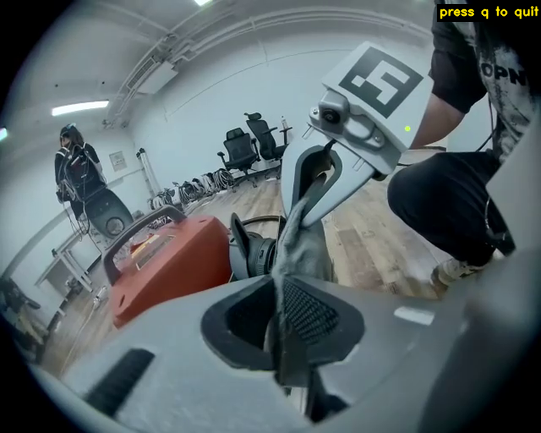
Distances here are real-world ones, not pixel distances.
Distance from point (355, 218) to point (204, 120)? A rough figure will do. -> Approximately 316 centimetres
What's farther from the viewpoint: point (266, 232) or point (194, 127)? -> Point (194, 127)
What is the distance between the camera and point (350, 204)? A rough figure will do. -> Approximately 85 centimetres
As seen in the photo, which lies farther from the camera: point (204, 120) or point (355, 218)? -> Point (204, 120)
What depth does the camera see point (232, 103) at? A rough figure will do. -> Approximately 195 centimetres
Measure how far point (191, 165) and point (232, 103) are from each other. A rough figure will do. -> Approximately 169 centimetres
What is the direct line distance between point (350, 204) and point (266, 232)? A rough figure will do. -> Approximately 63 centimetres
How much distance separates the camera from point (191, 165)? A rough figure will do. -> Approximately 266 centimetres
